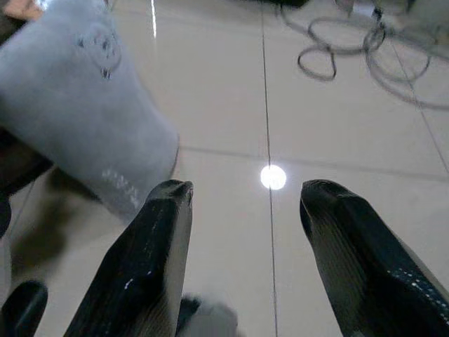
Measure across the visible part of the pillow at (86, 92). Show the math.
True size ≈ 37.3 cm
Opposite edges: (18, 31), (171, 170)
Size in pixels = √((171 - 18)² + (170 - 31)²) = 207 px
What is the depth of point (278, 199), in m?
0.726
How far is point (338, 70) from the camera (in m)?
1.000
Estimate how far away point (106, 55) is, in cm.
45.5
